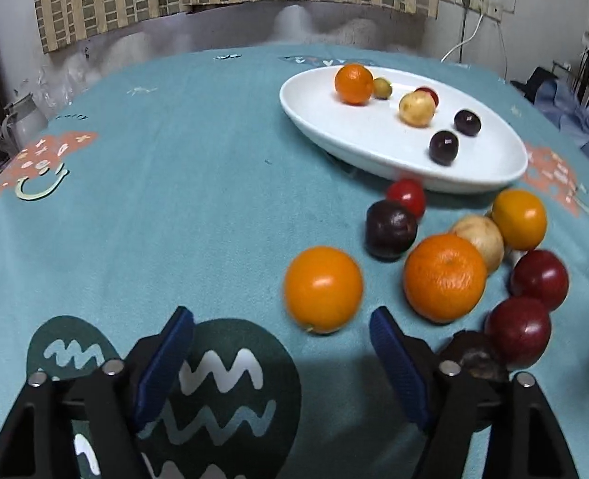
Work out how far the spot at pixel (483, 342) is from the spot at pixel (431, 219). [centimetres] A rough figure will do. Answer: 10 centimetres
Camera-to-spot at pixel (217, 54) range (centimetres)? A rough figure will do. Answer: 47 centimetres
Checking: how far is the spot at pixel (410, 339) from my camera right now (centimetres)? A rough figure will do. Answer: 9 centimetres
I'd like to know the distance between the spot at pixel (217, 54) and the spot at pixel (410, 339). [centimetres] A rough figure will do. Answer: 58 centimetres
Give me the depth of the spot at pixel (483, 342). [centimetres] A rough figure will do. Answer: 11 centimetres
